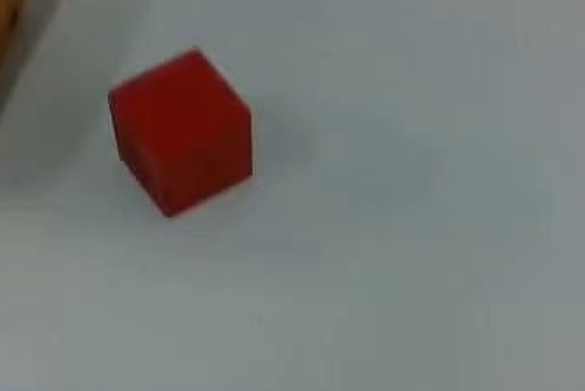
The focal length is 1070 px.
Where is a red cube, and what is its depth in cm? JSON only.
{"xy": [182, 124], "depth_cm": 48.1}
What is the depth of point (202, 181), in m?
0.502
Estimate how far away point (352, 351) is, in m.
0.475
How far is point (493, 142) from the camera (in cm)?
53.2
